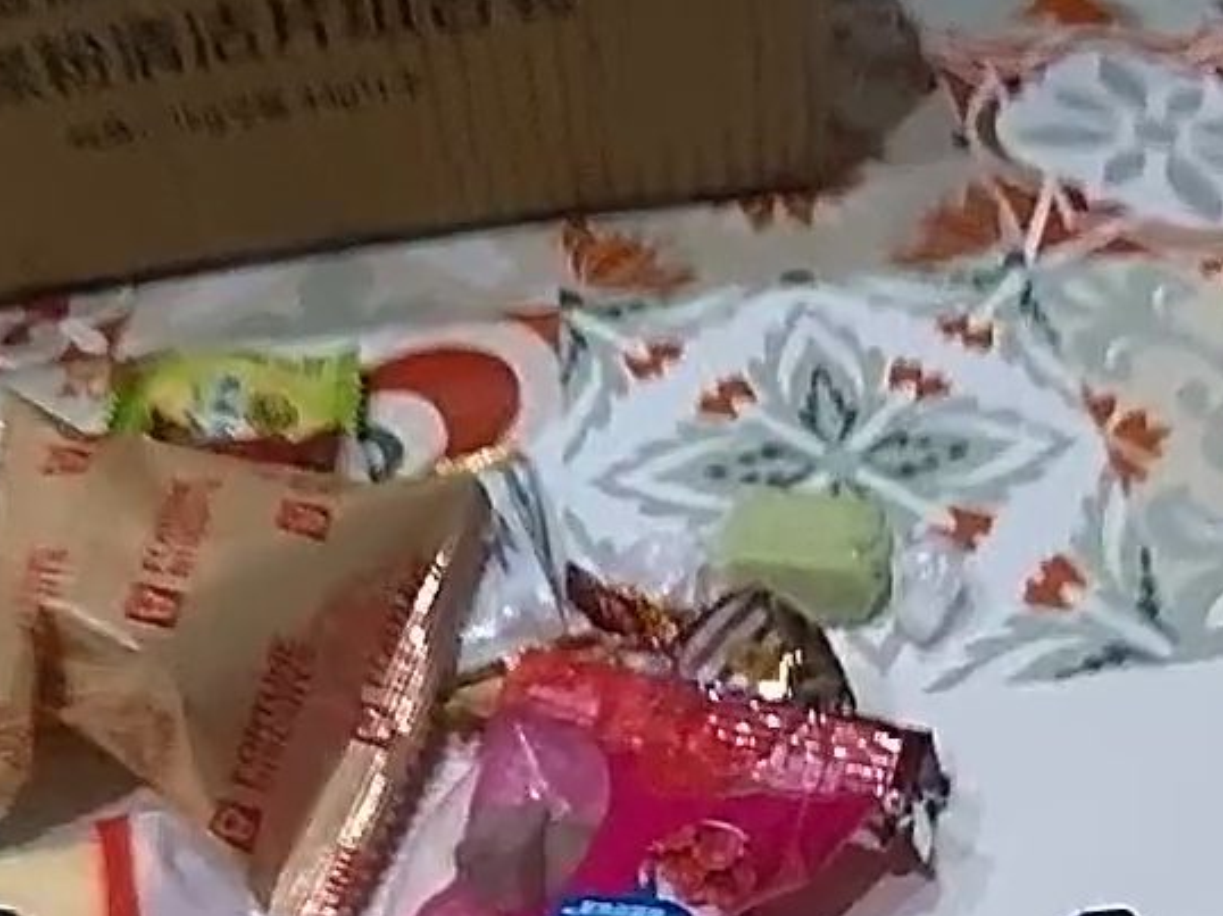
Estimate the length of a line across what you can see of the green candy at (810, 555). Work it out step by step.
Actual span ≈ 2.7 cm
Opposite edges: (710, 541), (893, 567)
Span in pixels = √((893 - 710)² + (567 - 541)²) = 185 px
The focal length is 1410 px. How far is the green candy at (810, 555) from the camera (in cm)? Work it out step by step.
Distance = focal length · actual span / span in pixels = 1410 · 2.7 / 185 = 20.6 cm
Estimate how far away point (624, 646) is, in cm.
19.5
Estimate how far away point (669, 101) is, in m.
0.267
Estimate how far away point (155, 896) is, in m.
0.177
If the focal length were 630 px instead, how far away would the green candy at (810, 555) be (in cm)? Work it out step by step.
Distance = focal length · actual span / span in pixels = 630 · 2.7 / 185 = 9.2 cm
